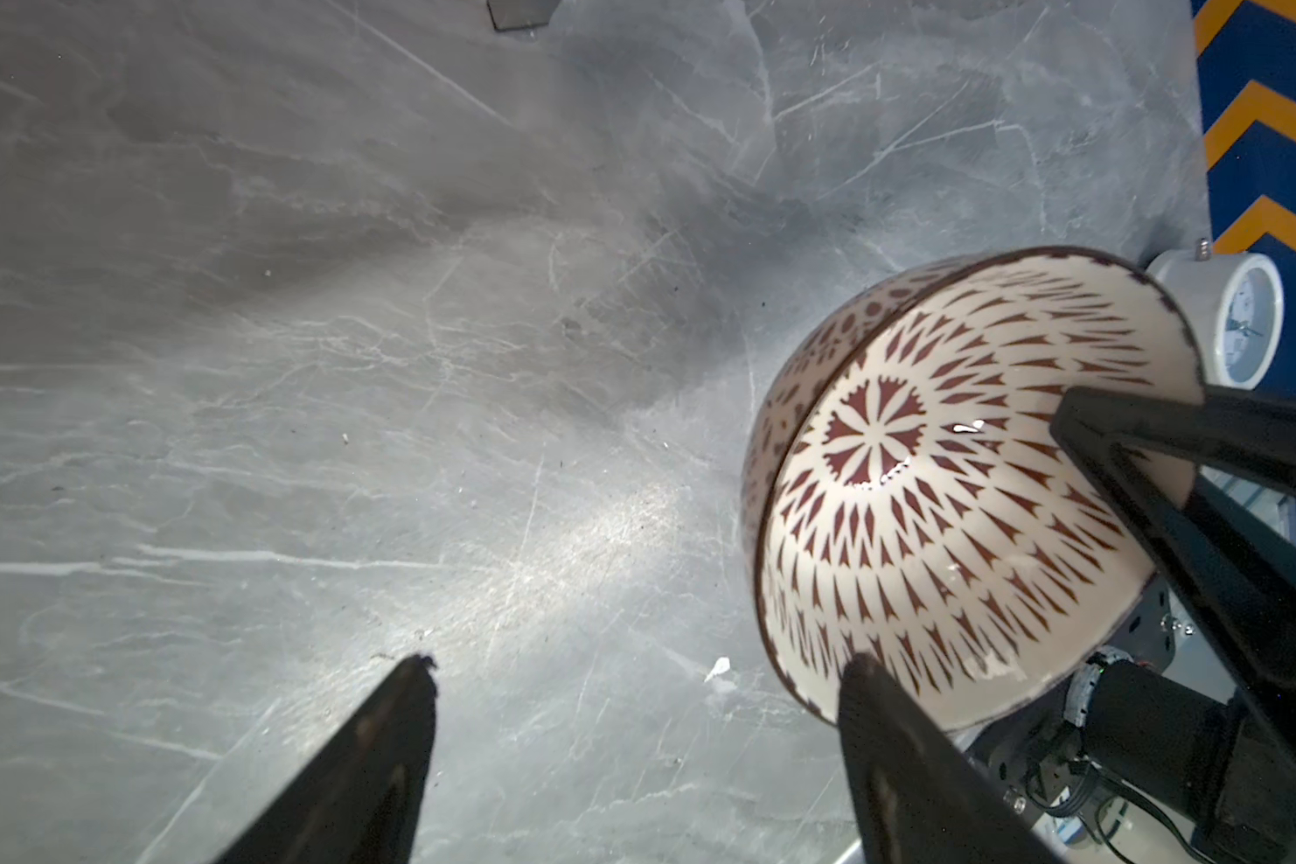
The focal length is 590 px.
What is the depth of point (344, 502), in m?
0.190
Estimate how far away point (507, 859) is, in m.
0.220
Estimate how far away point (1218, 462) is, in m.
0.126
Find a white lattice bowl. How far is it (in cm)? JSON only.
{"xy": [937, 548], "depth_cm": 17.5}
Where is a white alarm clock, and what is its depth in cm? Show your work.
Pixel: (1229, 289)
Edges: (1199, 244), (1266, 370)
Size in pixels = √((1266 − 1199)² + (370 − 244)²) = 143 px
Real size ≈ 8.8 cm
Depth = focal length × real size ÷ size in pixels = 590 × 8.8 ÷ 143 = 36.3 cm
